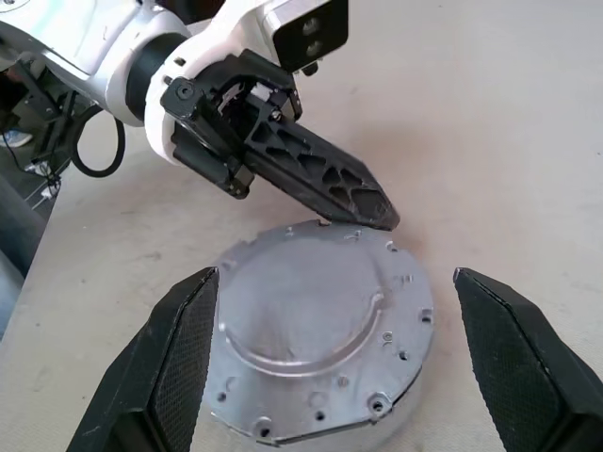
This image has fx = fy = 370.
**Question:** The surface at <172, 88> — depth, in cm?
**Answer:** That's 13.4 cm.

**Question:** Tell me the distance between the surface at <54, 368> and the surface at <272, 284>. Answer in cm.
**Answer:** Estimated: 14.0 cm.

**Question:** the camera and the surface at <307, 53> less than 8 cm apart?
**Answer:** no

